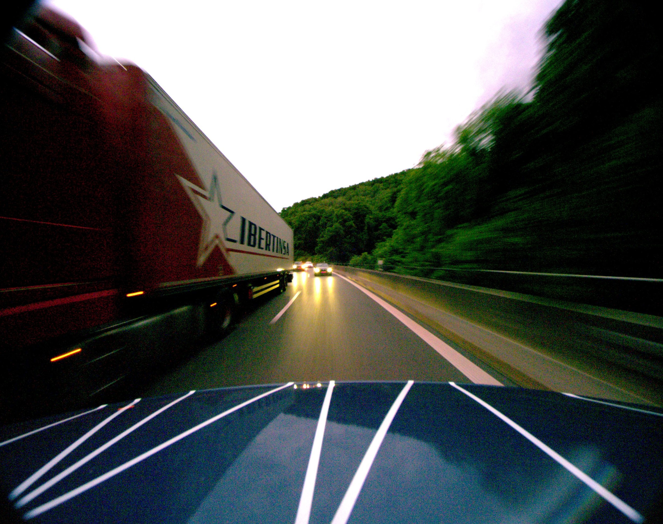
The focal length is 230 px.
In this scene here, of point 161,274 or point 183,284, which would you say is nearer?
point 161,274

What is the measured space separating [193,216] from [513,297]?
926cm

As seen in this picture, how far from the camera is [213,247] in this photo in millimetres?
4577

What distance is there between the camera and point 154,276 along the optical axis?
3015mm

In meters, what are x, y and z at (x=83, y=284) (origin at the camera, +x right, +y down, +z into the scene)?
(-2.32, 0.19, 2.16)

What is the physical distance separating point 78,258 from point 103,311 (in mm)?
573

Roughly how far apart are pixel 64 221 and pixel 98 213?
0.29 meters

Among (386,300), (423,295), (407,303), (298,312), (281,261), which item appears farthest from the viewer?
(281,261)

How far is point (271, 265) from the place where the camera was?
937 centimetres

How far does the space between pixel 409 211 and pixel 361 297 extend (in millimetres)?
24492

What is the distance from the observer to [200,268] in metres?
4.09

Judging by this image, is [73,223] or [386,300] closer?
[73,223]

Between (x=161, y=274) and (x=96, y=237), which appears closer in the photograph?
(x=96, y=237)

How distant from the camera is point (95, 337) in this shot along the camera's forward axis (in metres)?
2.24

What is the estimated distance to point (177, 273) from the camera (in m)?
3.45

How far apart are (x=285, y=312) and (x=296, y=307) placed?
2.52ft

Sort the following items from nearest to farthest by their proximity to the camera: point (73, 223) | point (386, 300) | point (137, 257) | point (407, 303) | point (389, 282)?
point (73, 223) < point (137, 257) < point (407, 303) < point (386, 300) < point (389, 282)

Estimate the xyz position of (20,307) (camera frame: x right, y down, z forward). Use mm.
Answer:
(-2324, 320, 1734)

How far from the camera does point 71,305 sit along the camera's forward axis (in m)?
2.07

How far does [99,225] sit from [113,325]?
1.02 m

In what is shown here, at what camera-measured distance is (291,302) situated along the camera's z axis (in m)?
9.71

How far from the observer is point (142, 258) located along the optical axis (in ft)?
9.39

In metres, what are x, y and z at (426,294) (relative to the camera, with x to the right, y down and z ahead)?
(2.81, 0.91, 7.02)
